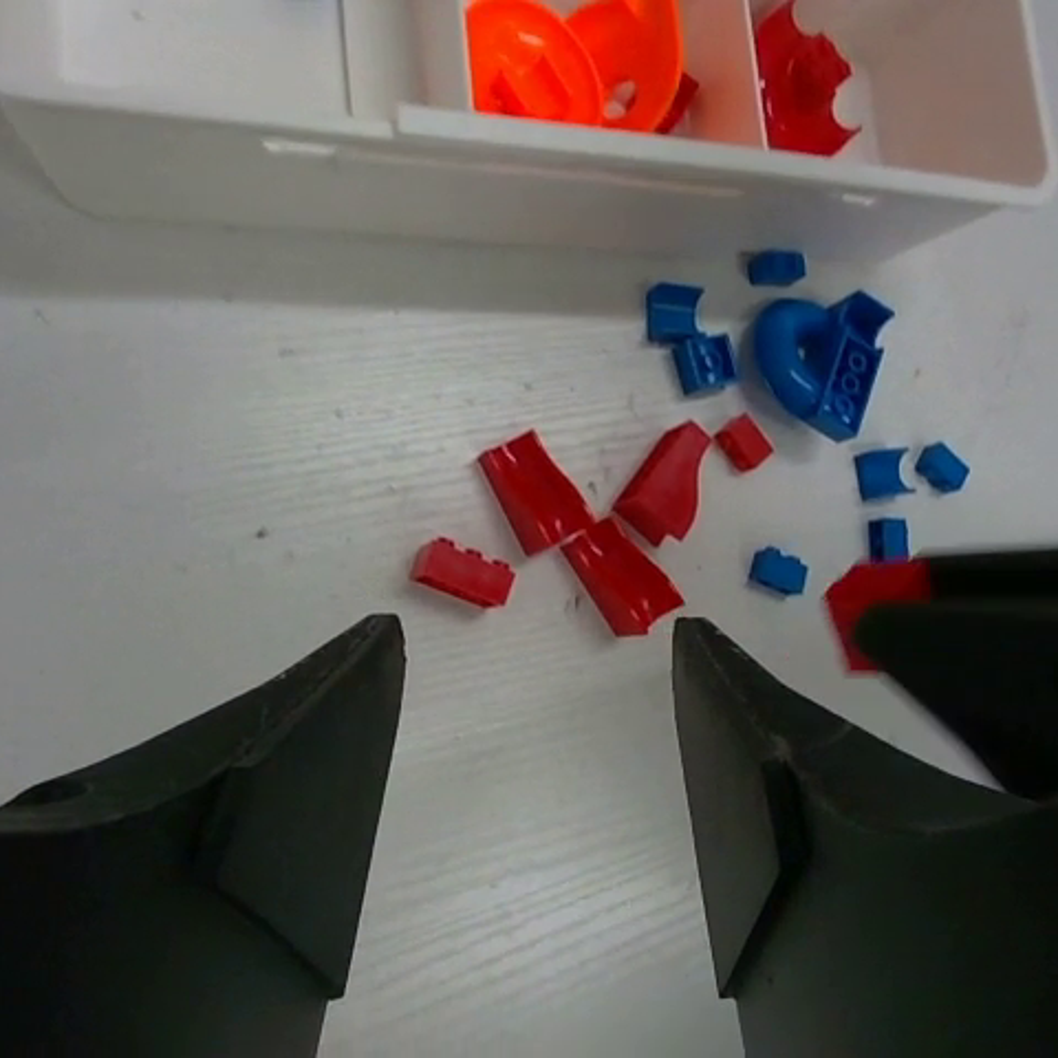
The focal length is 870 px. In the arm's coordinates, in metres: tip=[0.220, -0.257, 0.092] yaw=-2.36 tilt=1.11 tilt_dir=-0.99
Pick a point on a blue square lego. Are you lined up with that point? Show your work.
Blue square lego: at (706, 353)
Where the gripper would land if lowered vertically: (438, 658)
Error right in the image ≈ 0.080 m
Error up in the image ≈ 0.094 m
Image right, in the arm's axes = (cos(yaw), sin(yaw)) = (cos(-2.36), sin(-2.36)) = (-0.710, -0.704)
Image up, in the arm's axes = (-sin(yaw), cos(yaw)) = (0.704, -0.710)
Move = error right × image right + error up × image up = 0.080 × (-0.710, -0.704) + 0.094 × (0.704, -0.710) = (0.009, -0.123) m
New position = tip + move = (0.220, -0.257) + (0.009, -0.123) = (0.229, -0.380) m
Distance to move = √(0.009² + (-0.123)²) = 0.123 m
Lined up (within 0.02 m)? 0.123 ≥ 0.02, so no
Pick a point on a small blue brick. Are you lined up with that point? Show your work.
Small blue brick: at (770, 265)
Where the gripper would land if lowered vertically: (438, 658)
Error right in the image ≈ 0.103 m
Error up in the image ≈ 0.127 m
Image right, in the arm's axes = (cos(yaw), sin(yaw)) = (cos(-2.36), sin(-2.36)) = (-0.710, -0.704)
Image up, in the arm's axes = (-sin(yaw), cos(yaw)) = (0.704, -0.710)
Move = error right × image right + error up × image up = 0.103 × (-0.710, -0.704) + 0.127 × (0.704, -0.710) = (0.016, -0.163) m
New position = tip + move = (0.220, -0.257) + (0.016, -0.163) = (0.236, -0.420) m
Distance to move = √(0.016² + (-0.163)²) = 0.164 m
Lined up (within 0.02 m)? 0.164 ≥ 0.02, so no
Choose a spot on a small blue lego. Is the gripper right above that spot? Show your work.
Small blue lego: at (942, 468)
Where the gripper would land if lowered vertically: (438, 658)
Error right in the image ≈ 0.174 m
Error up in the image ≈ 0.067 m
Image right, in the arm's axes = (cos(yaw), sin(yaw)) = (cos(-2.36), sin(-2.36)) = (-0.710, -0.704)
Image up, in the arm's axes = (-sin(yaw), cos(yaw)) = (0.704, -0.710)
Move = error right × image right + error up × image up = 0.174 × (-0.710, -0.704) + 0.067 × (0.704, -0.710) = (-0.076, -0.170) m
New position = tip + move = (0.220, -0.257) + (-0.076, -0.170) = (0.144, -0.427) m
Distance to move = √((-0.076)² + (-0.170)²) = 0.186 m
Lined up (within 0.02 m)? 0.186 ≥ 0.02, so no
